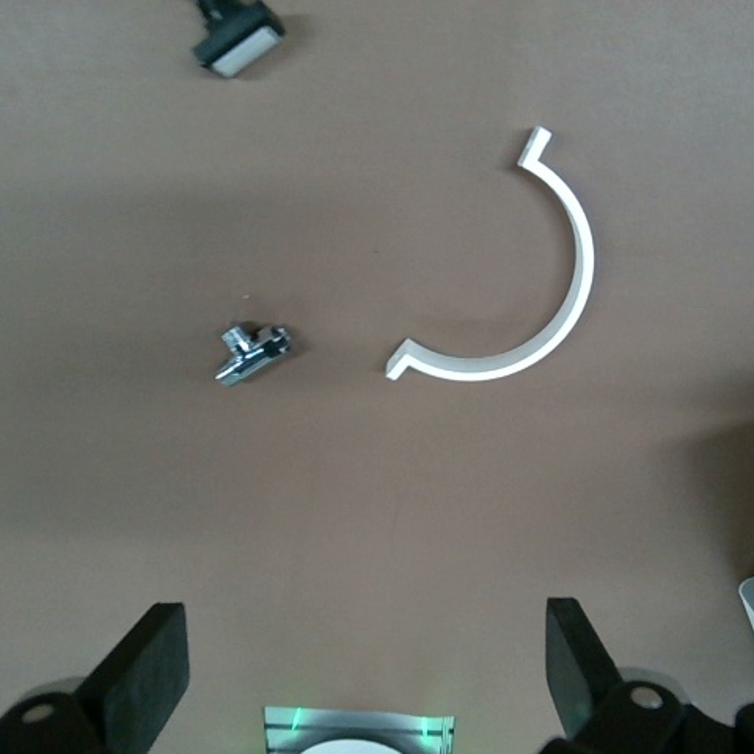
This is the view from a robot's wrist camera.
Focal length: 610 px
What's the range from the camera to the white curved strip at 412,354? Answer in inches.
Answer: Approximately 17.5 inches.
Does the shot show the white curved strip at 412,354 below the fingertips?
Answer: No.
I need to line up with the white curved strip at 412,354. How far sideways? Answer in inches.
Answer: 0.5 inches right.
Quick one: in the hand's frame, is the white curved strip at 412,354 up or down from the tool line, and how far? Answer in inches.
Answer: 2.3 inches up.
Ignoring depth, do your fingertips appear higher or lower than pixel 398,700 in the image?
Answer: Higher.
